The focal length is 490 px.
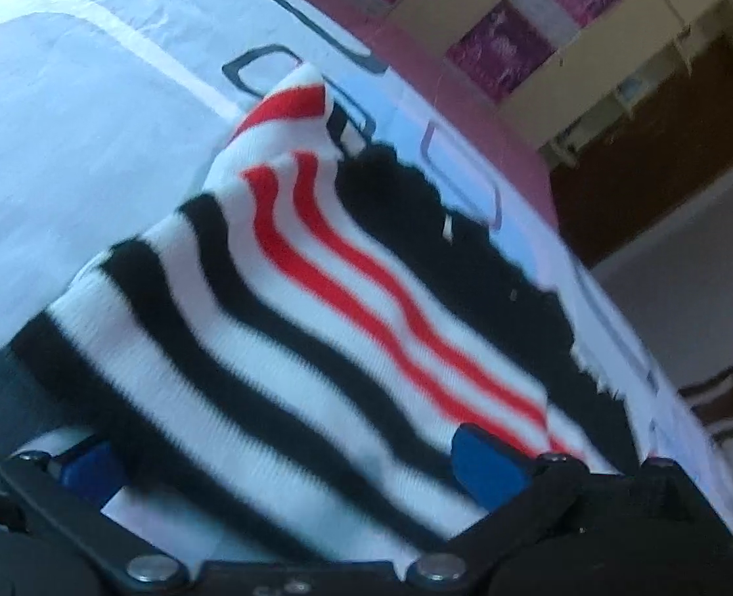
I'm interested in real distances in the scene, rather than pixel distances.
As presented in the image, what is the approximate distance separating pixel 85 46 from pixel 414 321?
219 millimetres

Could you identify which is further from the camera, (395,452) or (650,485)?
(395,452)

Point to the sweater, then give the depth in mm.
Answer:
[310, 326], 182 mm

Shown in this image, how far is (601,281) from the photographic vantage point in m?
3.453

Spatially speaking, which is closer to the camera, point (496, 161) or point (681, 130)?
point (496, 161)

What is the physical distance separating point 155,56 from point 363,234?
15.5 cm

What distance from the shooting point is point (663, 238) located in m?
3.148

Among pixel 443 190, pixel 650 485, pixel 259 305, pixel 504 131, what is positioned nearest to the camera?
pixel 650 485

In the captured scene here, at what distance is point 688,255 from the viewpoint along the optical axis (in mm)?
2843

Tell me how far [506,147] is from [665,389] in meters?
1.221

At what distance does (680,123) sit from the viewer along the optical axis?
8.601ft

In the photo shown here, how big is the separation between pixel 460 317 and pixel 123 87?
0.690ft

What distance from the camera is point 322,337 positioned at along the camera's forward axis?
0.595 ft

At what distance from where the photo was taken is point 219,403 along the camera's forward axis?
140 millimetres

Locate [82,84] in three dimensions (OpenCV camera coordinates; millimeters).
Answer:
(-128, -101, 183)

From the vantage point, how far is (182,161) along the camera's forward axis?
0.204 m

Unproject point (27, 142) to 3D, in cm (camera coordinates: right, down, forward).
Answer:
(-12.8, -6.2, 14.8)

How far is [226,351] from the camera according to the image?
0.497 feet
